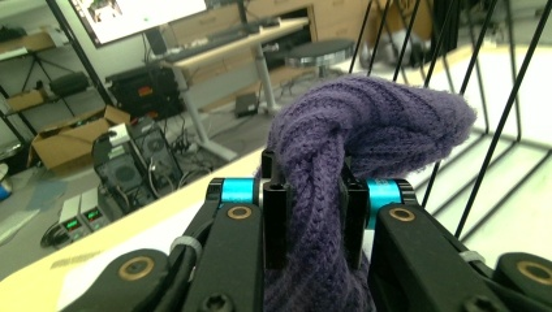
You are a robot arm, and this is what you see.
**What's the range from the camera to the purple knitted cloth at pixel (x=371, y=117) in inches? Digits only.**
3.7

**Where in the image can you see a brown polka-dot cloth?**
Can't see any brown polka-dot cloth

